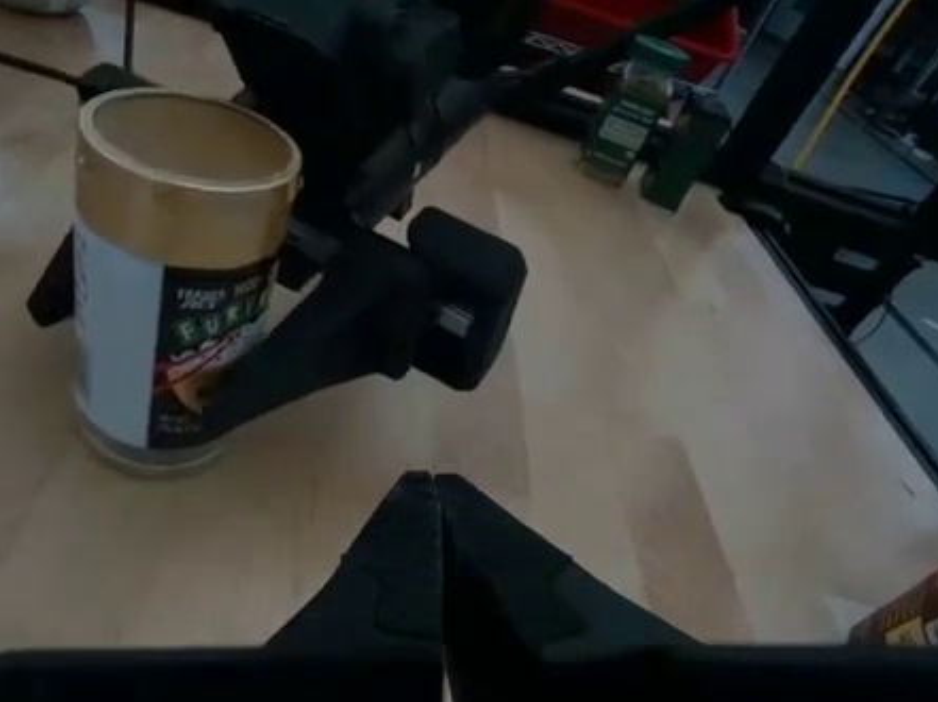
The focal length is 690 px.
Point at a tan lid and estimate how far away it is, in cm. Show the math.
Position in the image: (181, 190)
Edge pixels: (76, 160), (290, 201)
Size in pixels = sqrt((290 - 76)**2 + (201 - 160)**2) = 218 px
Real size ~ 5.6 cm
Depth = focal length * real size / size in pixels = 690 * 5.6 / 218 = 17.7 cm
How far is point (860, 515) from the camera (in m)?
0.34
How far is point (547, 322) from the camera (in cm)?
38.9
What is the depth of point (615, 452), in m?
0.32
